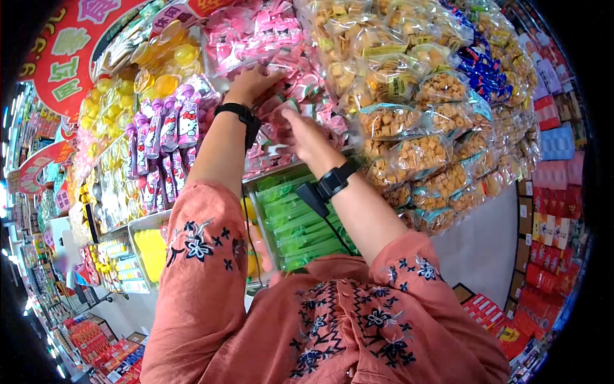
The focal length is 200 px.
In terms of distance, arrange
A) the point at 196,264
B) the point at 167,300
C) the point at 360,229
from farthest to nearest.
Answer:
1. the point at 360,229
2. the point at 196,264
3. the point at 167,300

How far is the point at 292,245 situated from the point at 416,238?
34.4cm

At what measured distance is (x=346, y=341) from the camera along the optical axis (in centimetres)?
13.3

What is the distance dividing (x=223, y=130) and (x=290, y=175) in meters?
0.27

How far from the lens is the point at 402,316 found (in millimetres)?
164

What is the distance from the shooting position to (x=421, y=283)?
0.20 meters

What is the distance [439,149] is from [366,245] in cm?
20.2

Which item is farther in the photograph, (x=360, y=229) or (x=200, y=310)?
(x=360, y=229)

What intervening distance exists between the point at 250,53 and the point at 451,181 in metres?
0.57

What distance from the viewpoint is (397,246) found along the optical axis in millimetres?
258

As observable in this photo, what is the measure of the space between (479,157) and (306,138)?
0.42 metres

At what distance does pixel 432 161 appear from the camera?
10.02 inches

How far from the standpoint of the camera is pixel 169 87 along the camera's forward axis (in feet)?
1.52

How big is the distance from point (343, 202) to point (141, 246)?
751 mm

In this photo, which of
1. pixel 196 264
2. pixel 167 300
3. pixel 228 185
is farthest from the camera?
pixel 228 185

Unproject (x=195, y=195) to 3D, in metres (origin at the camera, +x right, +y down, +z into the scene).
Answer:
(-0.127, 0.006, 0.227)

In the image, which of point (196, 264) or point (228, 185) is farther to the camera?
point (228, 185)

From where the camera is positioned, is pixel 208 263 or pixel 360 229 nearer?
pixel 208 263

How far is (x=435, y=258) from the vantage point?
0.26 metres

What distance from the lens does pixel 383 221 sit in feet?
0.92

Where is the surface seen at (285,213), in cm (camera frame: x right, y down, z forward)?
(-2.8, 6.1, 52.4)

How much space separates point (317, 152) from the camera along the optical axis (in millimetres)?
324

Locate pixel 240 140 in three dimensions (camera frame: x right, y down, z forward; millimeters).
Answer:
(-93, -83, 315)
